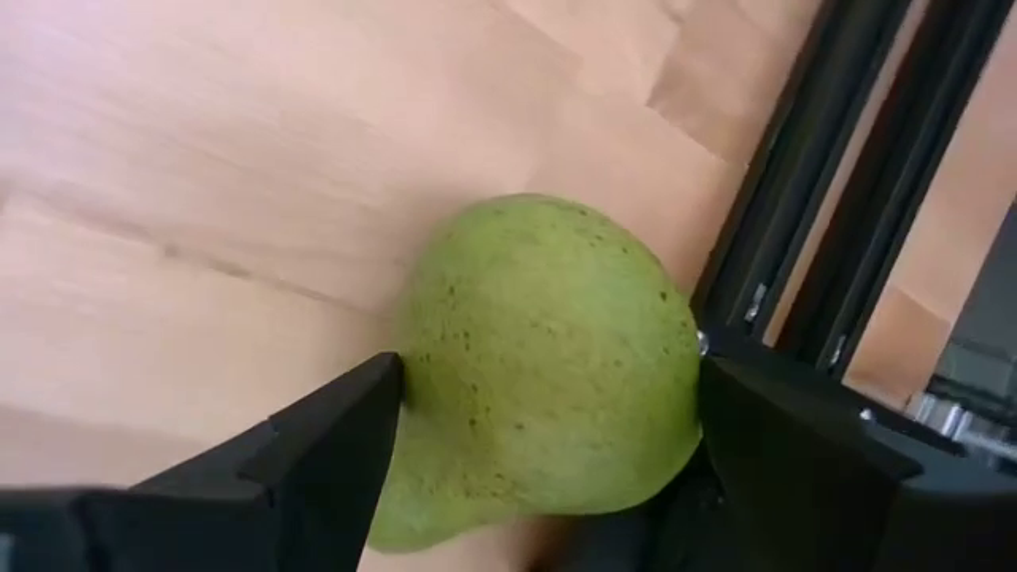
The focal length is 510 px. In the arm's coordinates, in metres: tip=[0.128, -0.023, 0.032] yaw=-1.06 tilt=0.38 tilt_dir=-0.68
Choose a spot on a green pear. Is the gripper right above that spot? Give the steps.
Green pear: pixel (547, 374)
Where the gripper would land: (561, 370)
Offset right in the image ≈ -0.010 m
Offset up in the image ≈ 0.007 m
Image right, in the arm's axes = (cos(yaw), sin(yaw)) = (cos(-1.06), sin(-1.06)) = (0.489, -0.872)
Image up, in the arm's axes = (-sin(yaw), cos(yaw)) = (0.872, 0.489)
Move = offset right × image right + offset up × image up = -0.010 × (0.489, -0.872) + 0.007 × (0.872, 0.489) = (0.001, 0.012) m
New position = tip + move = (0.128, -0.023) + (0.001, 0.012) = (0.129, -0.011) m
Length of the move = √(0.001² + 0.012²) = 0.012 m
Lined up (within 0.02 m)? 0.012 < 0.02, so yes
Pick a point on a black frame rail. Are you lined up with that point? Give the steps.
Black frame rail: pixel (795, 175)
Where the gripper would land: (561, 370)
Offset right in the image ≈ 0.116 m
Offset up in the image ≈ 0.041 m
Image right, in the arm's axes = (cos(yaw), sin(yaw)) = (cos(-1.06), sin(-1.06)) = (0.489, -0.872)
Image up, in the arm's axes = (-sin(yaw), cos(yaw)) = (0.872, 0.489)
Move = offset right × image right + offset up × image up = 0.116 × (0.489, -0.872) + 0.041 × (0.872, 0.489) = (0.092, -0.081) m
New position = tip + move = (0.128, -0.023) + (0.092, -0.081) = (0.220, -0.104) m
Length of the move = √(0.092² + (-0.081)²) = 0.123 m
Lined up (within 0.02 m)? 0.123 ≥ 0.02, so no
